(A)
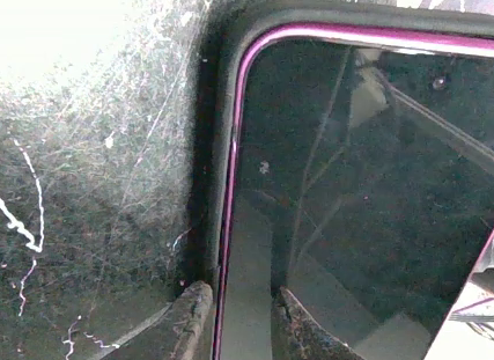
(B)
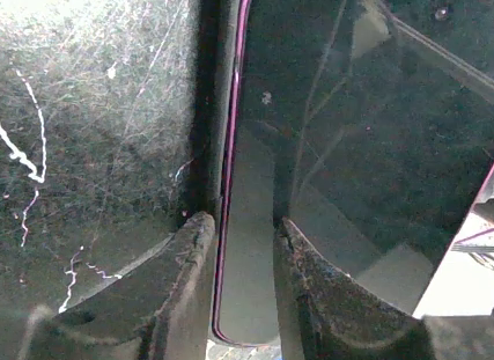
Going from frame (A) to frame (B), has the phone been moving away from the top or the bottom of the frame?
the bottom
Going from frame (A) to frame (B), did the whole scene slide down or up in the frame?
up
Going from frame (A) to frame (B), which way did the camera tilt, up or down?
down
